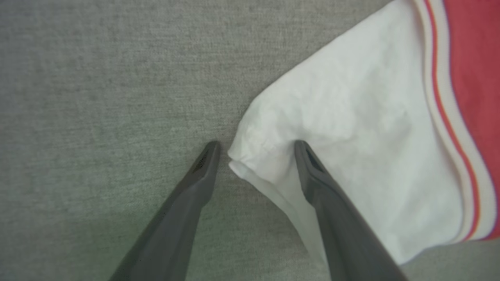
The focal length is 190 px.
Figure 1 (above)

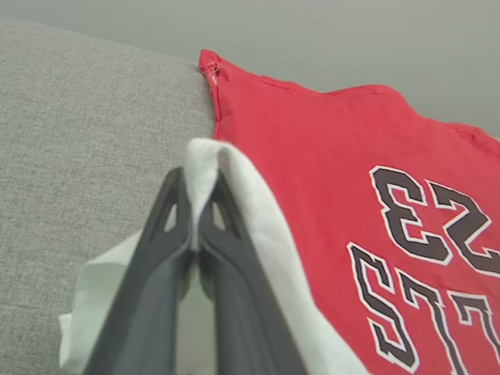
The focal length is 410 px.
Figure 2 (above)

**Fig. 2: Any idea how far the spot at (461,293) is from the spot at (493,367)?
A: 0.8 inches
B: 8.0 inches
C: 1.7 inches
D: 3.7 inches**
C

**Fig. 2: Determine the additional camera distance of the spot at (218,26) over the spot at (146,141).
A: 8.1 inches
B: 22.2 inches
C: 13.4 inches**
C

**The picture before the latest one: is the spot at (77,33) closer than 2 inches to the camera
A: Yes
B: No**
B

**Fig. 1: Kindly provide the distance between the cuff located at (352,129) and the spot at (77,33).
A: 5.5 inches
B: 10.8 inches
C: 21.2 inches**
A

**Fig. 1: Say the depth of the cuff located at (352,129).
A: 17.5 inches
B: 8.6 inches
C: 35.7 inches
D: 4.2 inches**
D

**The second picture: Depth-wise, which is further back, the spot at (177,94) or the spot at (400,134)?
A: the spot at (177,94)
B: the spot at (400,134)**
B

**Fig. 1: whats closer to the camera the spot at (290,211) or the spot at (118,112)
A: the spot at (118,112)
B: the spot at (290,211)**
A

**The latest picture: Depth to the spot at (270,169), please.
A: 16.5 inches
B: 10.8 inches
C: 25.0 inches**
B

